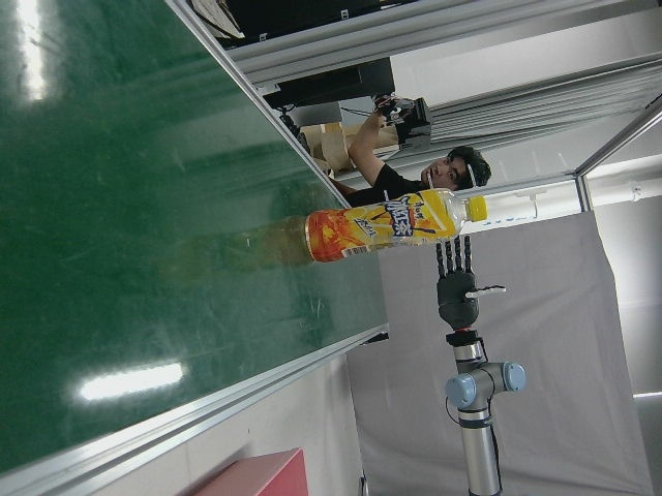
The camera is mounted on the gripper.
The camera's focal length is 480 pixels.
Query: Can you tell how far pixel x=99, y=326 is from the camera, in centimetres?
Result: 19.2 centimetres
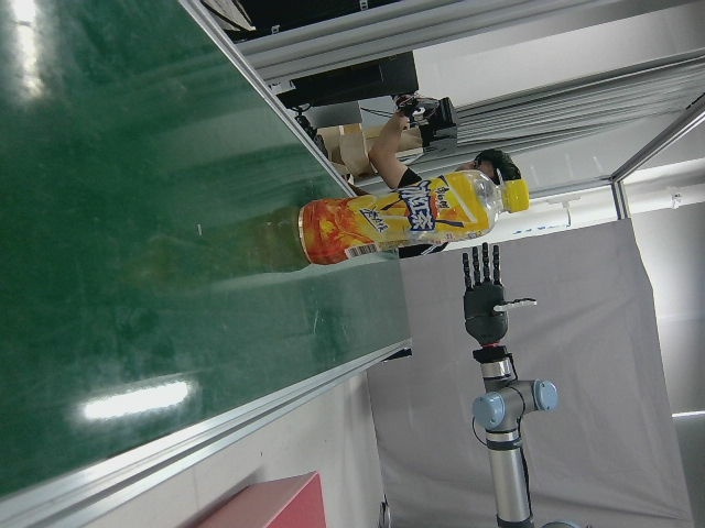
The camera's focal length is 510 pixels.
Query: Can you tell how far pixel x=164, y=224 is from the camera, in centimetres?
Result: 24.9 centimetres
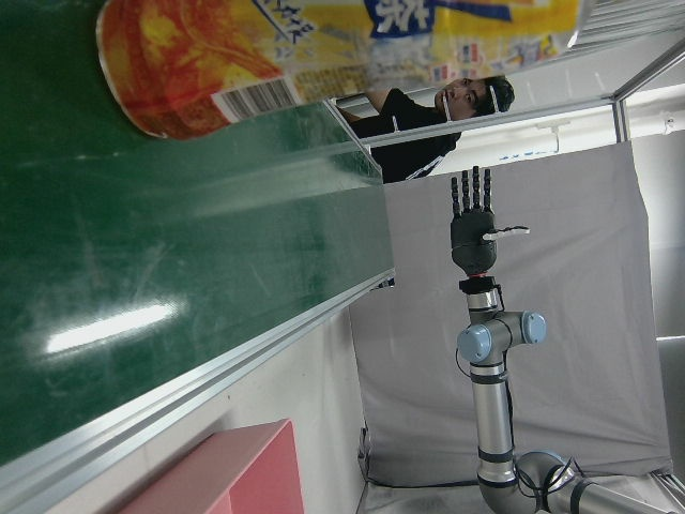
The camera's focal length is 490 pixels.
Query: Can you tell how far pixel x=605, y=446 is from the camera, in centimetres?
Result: 149.6 centimetres
